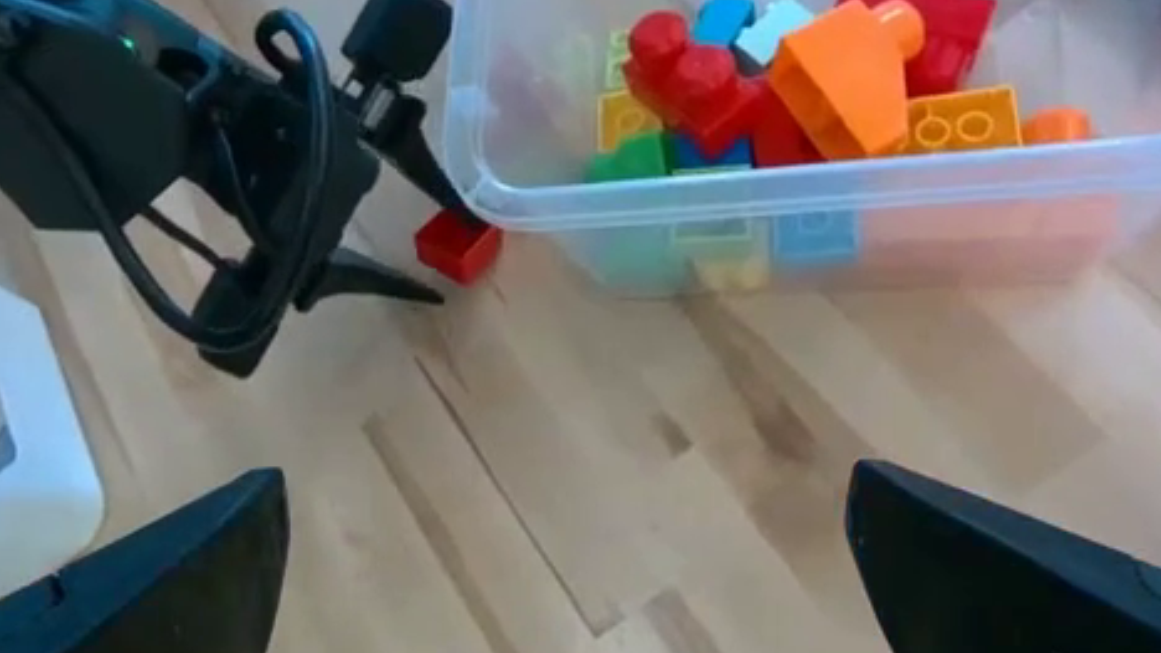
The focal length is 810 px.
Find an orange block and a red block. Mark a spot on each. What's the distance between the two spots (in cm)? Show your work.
Orange block: pixel (839, 83), depth: about 32.6 cm
Red block: pixel (457, 249), depth: about 40.2 cm
Gap in the image plane: about 16.9 cm
Depth gap = 40.2 - 32.6 = 7.6 cm
Straight-line distance = sqrt(gap in the image plane^2 + depth gap^2) = sqrt(16.9^2 + 7.6^2) = 18.5 cm
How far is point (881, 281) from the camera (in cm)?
35.4
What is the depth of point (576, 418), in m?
0.389
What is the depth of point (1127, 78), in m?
0.346
